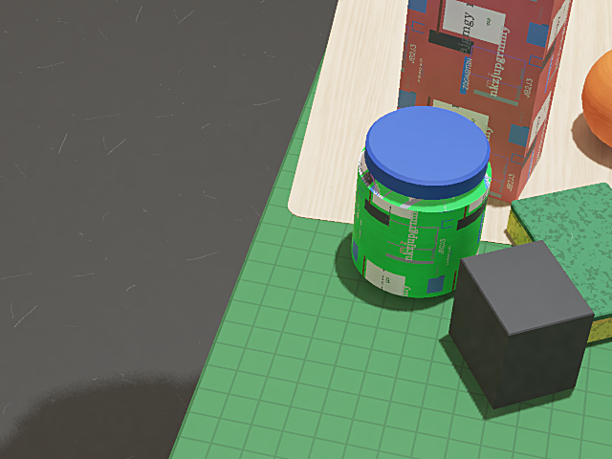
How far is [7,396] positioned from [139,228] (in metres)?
0.363

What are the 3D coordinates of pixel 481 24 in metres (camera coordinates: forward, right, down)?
(0.829, 0.111, -0.130)

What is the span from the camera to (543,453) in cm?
75.5

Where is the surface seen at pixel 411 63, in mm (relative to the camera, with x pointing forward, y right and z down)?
(873, 70, -110)

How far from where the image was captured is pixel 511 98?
85.5 cm

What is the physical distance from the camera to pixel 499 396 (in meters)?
0.769

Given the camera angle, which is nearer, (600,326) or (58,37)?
(600,326)

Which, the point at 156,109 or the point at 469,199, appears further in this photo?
the point at 156,109

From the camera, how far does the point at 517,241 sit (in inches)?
34.44

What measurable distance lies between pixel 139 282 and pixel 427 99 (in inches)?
42.55

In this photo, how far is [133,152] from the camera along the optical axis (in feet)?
6.948

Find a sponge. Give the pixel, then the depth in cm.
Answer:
(574,241), 84.7 cm

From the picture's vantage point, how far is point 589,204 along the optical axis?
87.4 cm

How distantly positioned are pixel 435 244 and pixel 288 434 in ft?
0.485

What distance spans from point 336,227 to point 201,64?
145.4 centimetres

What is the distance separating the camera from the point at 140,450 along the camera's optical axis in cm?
168.3

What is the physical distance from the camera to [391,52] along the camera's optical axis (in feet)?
3.408

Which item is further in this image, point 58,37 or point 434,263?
point 58,37
